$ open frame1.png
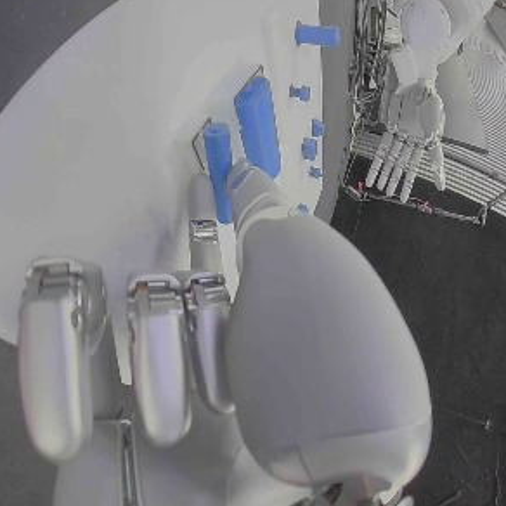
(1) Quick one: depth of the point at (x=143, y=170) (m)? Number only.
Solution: 0.109
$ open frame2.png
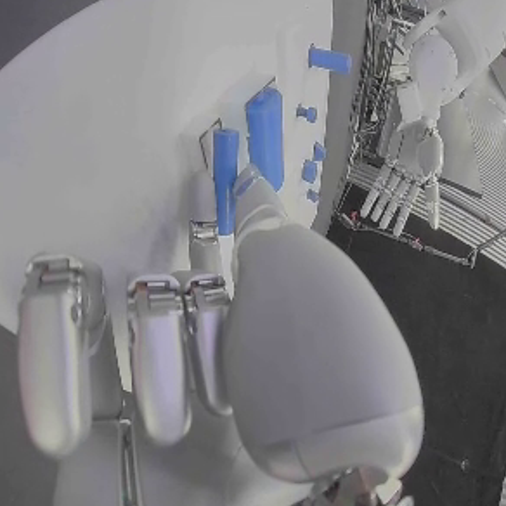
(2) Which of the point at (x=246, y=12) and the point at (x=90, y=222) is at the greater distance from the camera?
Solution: point at (x=246, y=12)
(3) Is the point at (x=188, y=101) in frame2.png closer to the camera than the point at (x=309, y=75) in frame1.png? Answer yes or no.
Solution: Yes.
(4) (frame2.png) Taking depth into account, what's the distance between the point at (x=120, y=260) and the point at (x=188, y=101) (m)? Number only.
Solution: 0.076
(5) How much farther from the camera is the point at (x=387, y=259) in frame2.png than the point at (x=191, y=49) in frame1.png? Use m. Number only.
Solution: 0.928
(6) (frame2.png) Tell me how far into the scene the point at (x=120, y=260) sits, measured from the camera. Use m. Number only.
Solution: 0.109
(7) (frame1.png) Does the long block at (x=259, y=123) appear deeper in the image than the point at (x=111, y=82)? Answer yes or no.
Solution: Yes.
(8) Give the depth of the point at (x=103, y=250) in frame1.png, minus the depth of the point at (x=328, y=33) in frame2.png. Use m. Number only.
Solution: -0.144
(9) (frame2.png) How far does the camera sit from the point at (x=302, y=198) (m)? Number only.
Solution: 0.339
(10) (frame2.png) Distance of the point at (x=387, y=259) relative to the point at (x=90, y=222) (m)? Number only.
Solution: 1.197
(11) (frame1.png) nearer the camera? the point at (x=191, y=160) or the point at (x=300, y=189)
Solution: point at (x=191, y=160)
